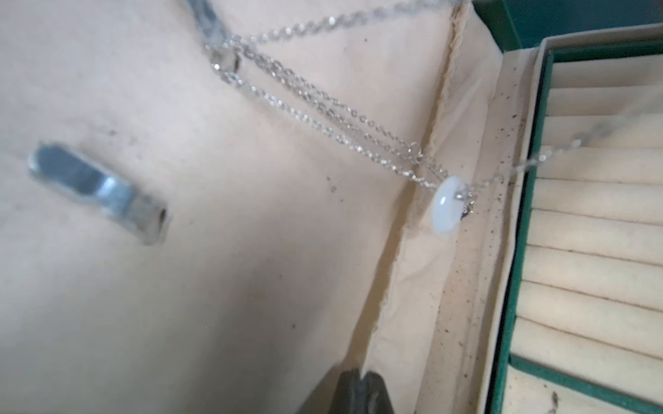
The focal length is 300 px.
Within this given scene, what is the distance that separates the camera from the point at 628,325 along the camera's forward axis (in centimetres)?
11.6

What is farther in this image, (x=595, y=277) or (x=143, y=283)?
(x=595, y=277)

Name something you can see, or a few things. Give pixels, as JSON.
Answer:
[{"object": "jewelry chain", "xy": [333, 110]}]

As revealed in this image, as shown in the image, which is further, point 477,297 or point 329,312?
point 477,297

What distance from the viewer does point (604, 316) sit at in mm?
122

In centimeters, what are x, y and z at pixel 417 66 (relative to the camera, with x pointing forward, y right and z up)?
(12.4, 3.6, 5.4)

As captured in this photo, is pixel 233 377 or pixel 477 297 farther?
pixel 477 297

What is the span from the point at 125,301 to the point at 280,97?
57mm

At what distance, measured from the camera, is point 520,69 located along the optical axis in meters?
0.200

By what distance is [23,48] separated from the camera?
0.178ft

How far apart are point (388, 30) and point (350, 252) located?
77 mm

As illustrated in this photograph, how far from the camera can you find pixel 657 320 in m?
0.112

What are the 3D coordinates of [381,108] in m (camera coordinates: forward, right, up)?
(0.111, 0.019, 0.034)

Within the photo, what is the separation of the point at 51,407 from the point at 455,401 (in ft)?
0.460

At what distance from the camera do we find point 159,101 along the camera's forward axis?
0.066 meters

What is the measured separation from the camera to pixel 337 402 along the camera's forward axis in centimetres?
7.8

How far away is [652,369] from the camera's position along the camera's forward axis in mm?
107

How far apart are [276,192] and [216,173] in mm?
18
